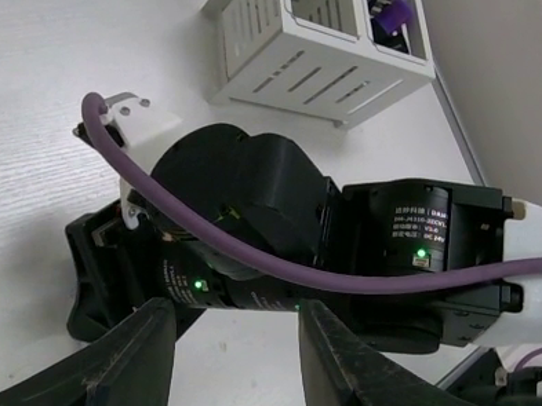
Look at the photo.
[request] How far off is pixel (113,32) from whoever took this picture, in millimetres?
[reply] approximately 504 mm
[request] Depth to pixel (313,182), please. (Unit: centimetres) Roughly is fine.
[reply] approximately 25 cm
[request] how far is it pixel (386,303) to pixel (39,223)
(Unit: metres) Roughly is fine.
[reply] approximately 0.29 m
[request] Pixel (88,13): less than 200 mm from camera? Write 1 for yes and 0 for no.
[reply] 0
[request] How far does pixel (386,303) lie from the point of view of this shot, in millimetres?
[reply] approximately 247 mm
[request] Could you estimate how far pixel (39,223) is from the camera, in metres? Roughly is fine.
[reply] approximately 0.42 m
